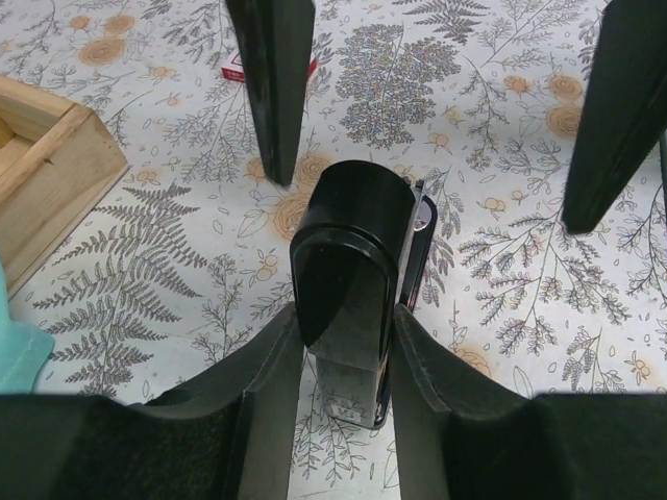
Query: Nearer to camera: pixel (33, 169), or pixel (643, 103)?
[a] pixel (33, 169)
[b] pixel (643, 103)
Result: b
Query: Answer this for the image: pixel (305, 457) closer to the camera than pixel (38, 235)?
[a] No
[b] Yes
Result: b
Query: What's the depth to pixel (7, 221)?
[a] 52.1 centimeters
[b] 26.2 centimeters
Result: b
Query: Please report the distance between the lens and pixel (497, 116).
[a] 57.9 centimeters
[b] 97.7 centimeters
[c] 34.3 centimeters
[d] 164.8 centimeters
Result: c
